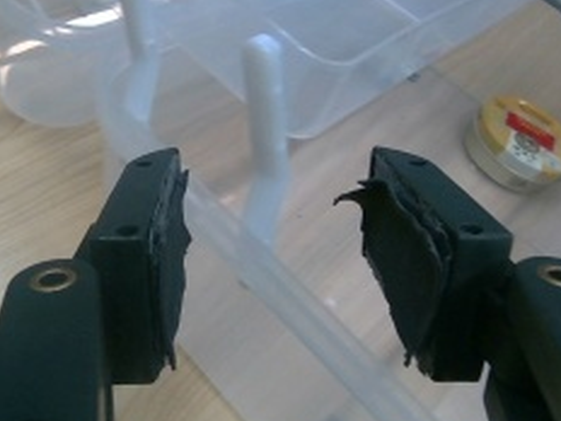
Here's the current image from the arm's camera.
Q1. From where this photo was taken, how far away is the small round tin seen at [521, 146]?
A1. About 33.9 cm.

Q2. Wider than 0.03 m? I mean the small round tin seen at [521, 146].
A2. Yes.

